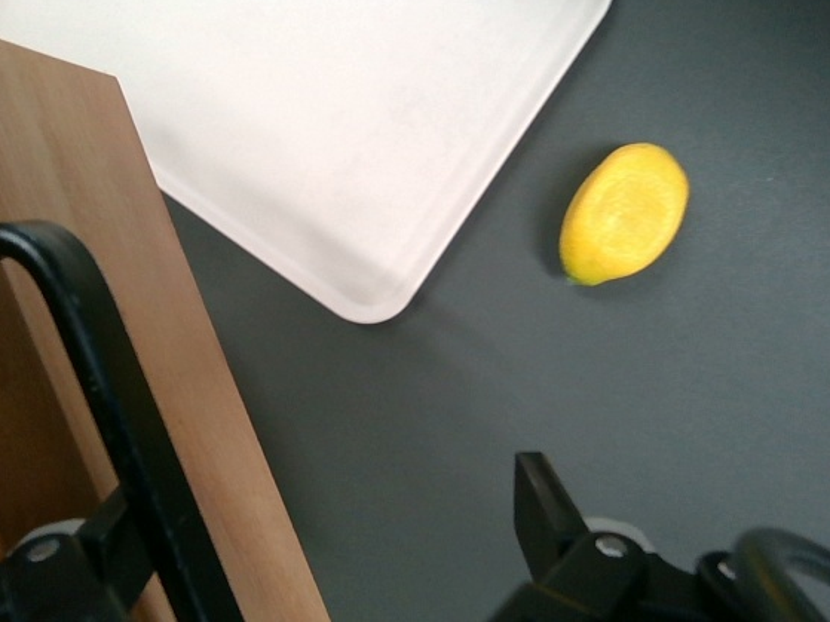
<question>Figure out the length of the yellow lemon. Round it. Don't use digits.</question>
<answer>Three inches.</answer>
<question>How wide should I open the fingers to get around the yellow lemon? Round it. Don't use digits.</question>
<answer>Two inches.</answer>
